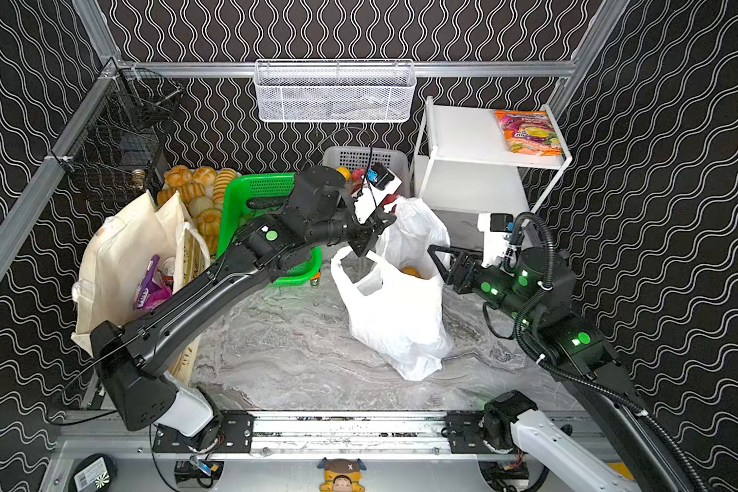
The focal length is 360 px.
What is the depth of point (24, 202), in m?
0.644
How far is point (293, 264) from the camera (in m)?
0.504
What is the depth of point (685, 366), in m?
0.653
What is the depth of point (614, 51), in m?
0.839
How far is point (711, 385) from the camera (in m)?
0.603
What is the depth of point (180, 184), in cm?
116.7
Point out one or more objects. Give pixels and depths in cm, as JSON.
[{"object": "orange candy bag", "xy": [526, 133], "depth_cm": 81.2}, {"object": "black wire rack", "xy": [116, 147], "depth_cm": 94.1}, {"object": "braided bread", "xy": [202, 189], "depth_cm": 116.4}, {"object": "small toy figure", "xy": [341, 474], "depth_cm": 69.3}]
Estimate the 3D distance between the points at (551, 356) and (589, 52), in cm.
81.1
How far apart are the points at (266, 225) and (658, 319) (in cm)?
77.9
